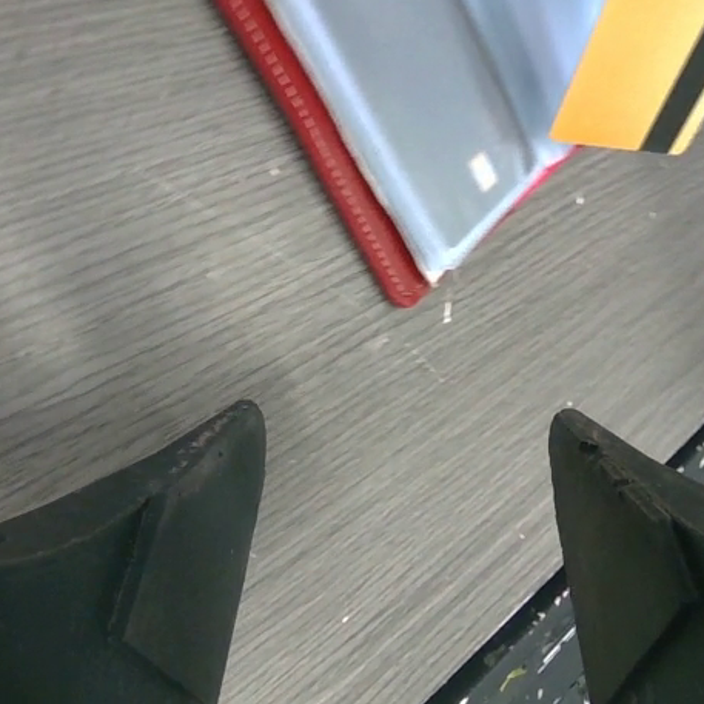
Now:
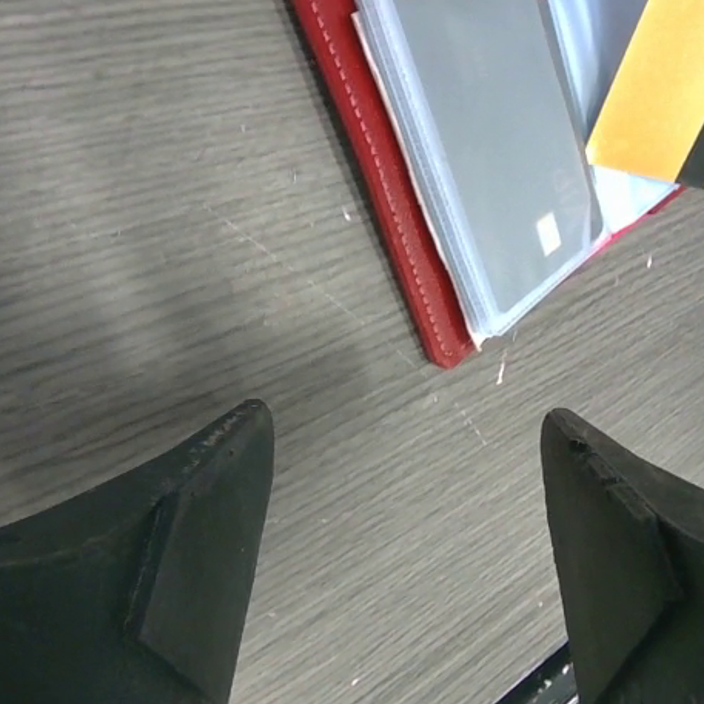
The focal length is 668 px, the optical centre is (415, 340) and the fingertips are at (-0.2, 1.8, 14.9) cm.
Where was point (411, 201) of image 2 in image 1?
[345, 155]
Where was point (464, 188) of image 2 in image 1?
[394, 140]
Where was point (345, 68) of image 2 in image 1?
[267, 41]
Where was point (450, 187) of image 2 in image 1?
[381, 140]
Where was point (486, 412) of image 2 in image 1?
[438, 350]
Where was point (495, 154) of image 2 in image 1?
[418, 106]
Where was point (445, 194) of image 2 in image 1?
[378, 147]
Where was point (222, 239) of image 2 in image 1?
[158, 198]
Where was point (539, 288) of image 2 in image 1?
[484, 222]
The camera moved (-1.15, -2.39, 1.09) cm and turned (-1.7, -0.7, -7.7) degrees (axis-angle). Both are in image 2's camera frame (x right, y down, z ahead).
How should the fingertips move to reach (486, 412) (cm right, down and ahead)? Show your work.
In image 1: (438, 350)
Lens distortion: small
Corrected for the turn = (438, 350) rotated by (1.7, 0.7, 7.7) degrees = (446, 334)
Disparity in y = 334 - 412 = -78 px
Pixels from centre = 334 - 340 = -6 px
Depth = (focal length * move down - pixels from centre * move ahead) / disparity = (668 * (-2.39) - (-6) * 1.09) / (-78) = (-1596.52 - (-6.54)) / (-78) = -1589.98 / (-78) = 20.4 cm
Right of the camera = (x - centre x) * depth / focal length = (486 - 415) * 20.4 / 668 = 2.2 cm
Down from the camera = (y - centre y) * depth / focal length = (412 - 340) * 20.4 / 668 = 2.2 cm
Offset = (right, down, depth) - fingertips = (2.2, 2.2, 20.4) - (-0.2, 1.8, 14.9) = (2.4, 0.4, 5.5) cm
Would the fingertips close on that exact spot? no
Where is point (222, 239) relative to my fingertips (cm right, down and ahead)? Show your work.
In image 1: (158, 198)
Lens distortion: small
Corrected for the turn = (158, 198) rotated by (1.7, 0.7, 7.7) degrees = (188, 145)
Disparity in y = 145 - 239 = -94 px
Pixels from centre = 145 - 340 = -195 px
Depth = (focal length * move down - pixels from centre * move ahead) / disparity = (668 * (-2.39) - (-195) * 1.09) / (-94) = (-1596.52 - (-212.55)) / (-94) = -1383.97 / (-94) = 14.7 cm
Right of the camera = (x - centre x) * depth / focal length = (222 - 415) * 14.7 / 668 = -4.2 cm
Down from the camera = (y - centre y) * depth / focal length = (239 - 340) * 14.7 / 668 = -2.2 cm
Offset = (right, down, depth) - fingertips = (-4.2, -2.2, 14.7) - (-0.2, 1.8, 14.9) = (-4.0, -4.0, -0.2) cm
Would the fingertips close on that exact spot? no
